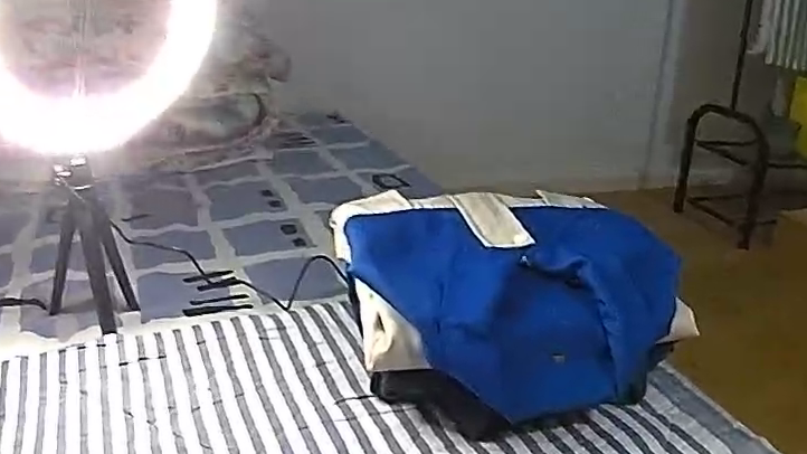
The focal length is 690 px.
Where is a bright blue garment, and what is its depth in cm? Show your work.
Position in the image: (556, 325)
Endpoints: (511, 248), (515, 423)
Span in the image = sqrt((515 - 511)**2 + (423 - 248)**2) = 175 px
Physical span ~ 17.0 cm
Distance from the camera = focal length * physical span / span in the image = 690 * 17.0 / 175 = 67.0 cm
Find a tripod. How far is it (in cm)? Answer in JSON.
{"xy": [78, 205], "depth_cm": 69.3}
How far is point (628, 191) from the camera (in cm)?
261.2
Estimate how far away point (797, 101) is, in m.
2.288
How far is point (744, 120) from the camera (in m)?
2.037
